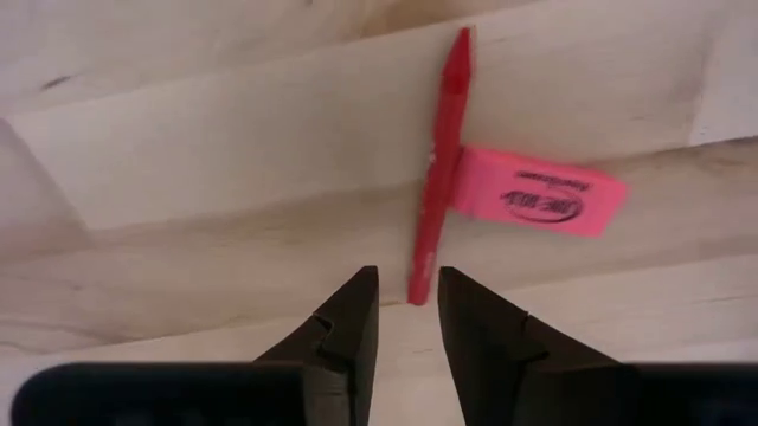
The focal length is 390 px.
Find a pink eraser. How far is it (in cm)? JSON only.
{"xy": [539, 197], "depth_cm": 11.2}
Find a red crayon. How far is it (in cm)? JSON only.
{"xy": [437, 178], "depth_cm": 11.1}
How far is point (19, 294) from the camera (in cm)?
14.1
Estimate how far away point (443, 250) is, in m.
0.127
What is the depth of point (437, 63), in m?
0.096
